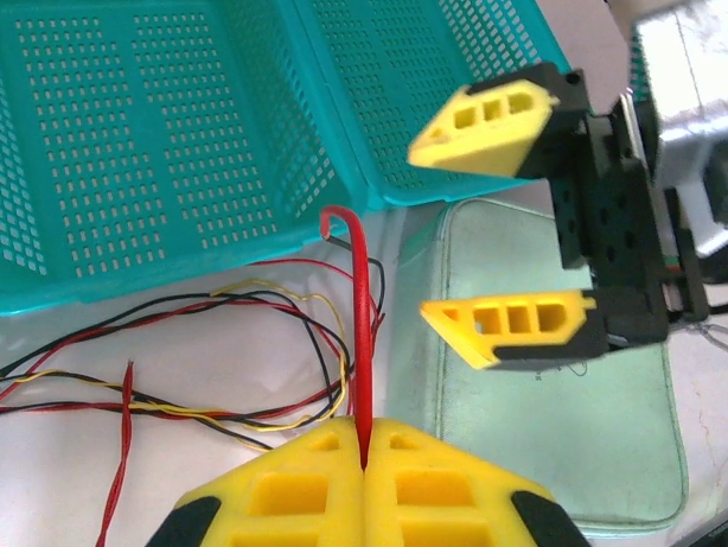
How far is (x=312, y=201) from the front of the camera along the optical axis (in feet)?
1.288

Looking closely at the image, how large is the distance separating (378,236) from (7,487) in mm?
347

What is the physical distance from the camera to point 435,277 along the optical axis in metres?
0.370

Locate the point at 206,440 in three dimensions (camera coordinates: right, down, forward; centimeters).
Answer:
(-12.2, 12.9, 35.8)

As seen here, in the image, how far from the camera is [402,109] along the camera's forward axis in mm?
515

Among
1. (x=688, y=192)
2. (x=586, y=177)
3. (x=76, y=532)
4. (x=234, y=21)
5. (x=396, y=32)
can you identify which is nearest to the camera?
(x=688, y=192)

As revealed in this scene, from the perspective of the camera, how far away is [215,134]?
0.436m

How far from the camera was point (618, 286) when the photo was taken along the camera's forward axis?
169 mm

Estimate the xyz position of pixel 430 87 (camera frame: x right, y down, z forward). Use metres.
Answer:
(0.077, -0.216, 0.538)

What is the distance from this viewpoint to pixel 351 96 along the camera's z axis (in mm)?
499

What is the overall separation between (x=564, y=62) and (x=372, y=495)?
0.509 metres

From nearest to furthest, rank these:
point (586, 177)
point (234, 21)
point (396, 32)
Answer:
point (586, 177) < point (234, 21) < point (396, 32)

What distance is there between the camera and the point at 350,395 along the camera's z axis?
39.9cm

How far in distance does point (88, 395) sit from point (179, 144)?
22.6 cm

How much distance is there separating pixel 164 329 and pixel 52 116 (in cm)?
21.0

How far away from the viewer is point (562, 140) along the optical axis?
8.33 inches

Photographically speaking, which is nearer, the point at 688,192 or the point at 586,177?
the point at 688,192

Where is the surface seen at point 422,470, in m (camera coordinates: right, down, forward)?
(0.009, 0.030, 0.072)

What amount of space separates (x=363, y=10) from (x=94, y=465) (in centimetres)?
53.2

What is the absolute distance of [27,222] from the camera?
1.120 feet

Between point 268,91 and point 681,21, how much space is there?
358mm

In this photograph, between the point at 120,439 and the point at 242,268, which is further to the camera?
the point at 242,268
